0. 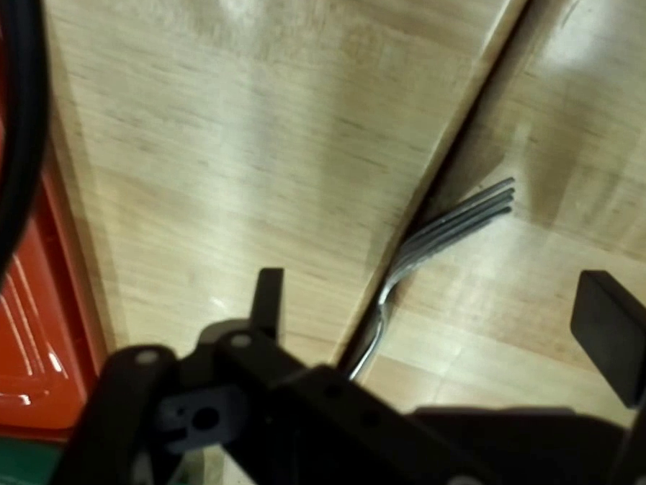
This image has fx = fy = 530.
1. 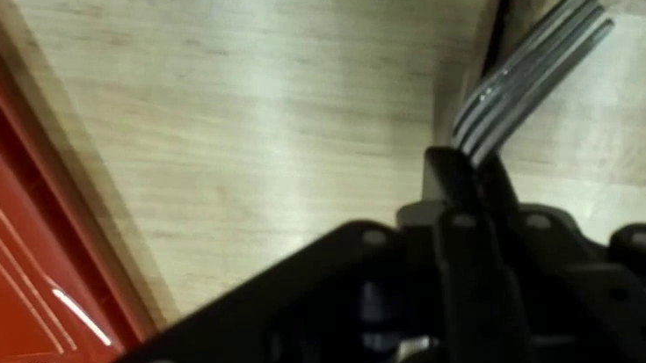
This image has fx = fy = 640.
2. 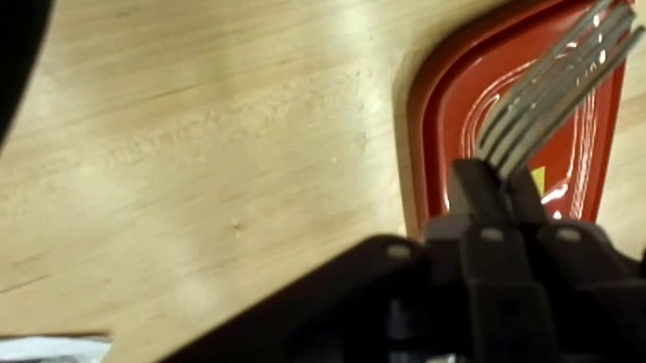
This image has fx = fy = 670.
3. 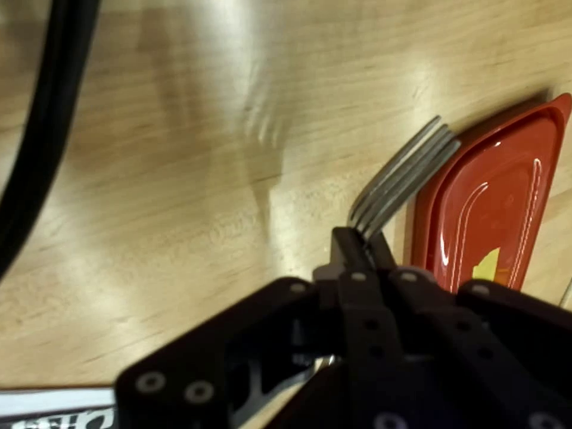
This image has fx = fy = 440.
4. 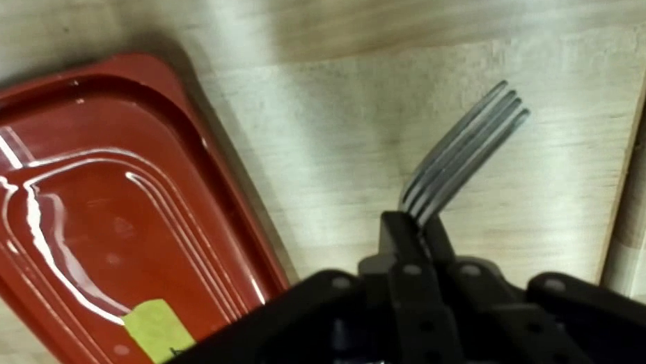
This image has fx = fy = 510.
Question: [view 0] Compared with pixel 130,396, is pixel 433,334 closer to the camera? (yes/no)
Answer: No

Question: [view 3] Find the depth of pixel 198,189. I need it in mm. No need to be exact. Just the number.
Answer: 177

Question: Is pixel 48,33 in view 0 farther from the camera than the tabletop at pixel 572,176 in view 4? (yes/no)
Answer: No

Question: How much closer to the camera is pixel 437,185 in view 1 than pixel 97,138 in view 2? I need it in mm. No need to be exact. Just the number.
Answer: 71

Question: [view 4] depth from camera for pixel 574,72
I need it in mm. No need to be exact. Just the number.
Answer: 178

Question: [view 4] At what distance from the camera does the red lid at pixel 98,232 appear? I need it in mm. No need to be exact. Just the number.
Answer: 190

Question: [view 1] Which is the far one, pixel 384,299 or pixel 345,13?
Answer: pixel 345,13

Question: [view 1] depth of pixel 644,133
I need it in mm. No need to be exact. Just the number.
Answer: 182

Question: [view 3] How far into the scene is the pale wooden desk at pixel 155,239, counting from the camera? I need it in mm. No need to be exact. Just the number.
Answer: 178

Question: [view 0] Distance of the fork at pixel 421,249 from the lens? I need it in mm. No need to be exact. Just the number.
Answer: 192

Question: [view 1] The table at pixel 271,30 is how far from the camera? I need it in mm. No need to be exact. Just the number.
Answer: 168

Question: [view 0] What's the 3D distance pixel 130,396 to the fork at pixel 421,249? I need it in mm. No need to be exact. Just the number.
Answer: 121

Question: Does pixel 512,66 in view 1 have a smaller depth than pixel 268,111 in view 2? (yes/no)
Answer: Yes

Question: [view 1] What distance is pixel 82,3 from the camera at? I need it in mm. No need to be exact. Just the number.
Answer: 166

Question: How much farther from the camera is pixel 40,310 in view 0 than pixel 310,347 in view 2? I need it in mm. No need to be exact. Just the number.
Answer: 121

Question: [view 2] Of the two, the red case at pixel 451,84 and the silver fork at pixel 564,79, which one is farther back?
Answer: red case

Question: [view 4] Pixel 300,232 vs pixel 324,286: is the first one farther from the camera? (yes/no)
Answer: Yes

